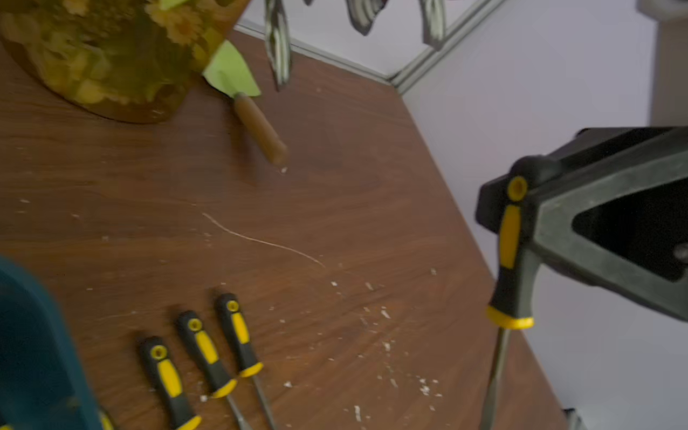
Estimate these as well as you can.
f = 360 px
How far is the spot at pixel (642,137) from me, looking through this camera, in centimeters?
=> It's roughly 15.0 centimeters from the lens.
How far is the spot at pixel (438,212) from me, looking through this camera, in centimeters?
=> It's roughly 68.7 centimeters from the lens.
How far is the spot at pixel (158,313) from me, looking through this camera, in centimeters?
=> It's roughly 24.9 centimeters from the lens.
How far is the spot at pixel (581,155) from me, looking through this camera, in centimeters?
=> It's roughly 15.5 centimeters from the lens.
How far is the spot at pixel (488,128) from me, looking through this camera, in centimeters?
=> It's roughly 77.2 centimeters from the lens.
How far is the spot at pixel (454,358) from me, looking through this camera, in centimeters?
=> It's roughly 49.5 centimeters from the lens.
